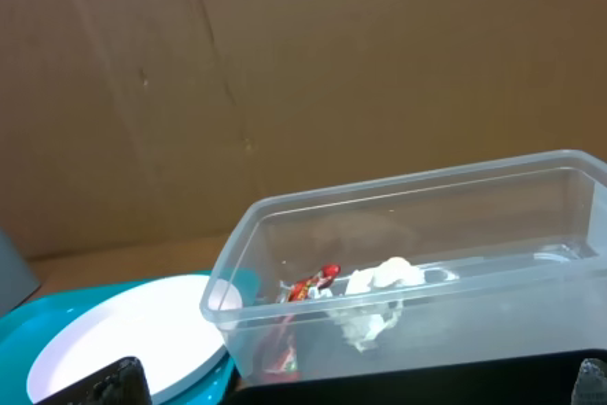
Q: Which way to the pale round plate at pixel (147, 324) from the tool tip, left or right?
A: left
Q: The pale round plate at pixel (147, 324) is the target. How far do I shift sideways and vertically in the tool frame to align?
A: left: 21.6cm, then down: 21.3cm
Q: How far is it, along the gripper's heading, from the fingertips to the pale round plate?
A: 29.2cm
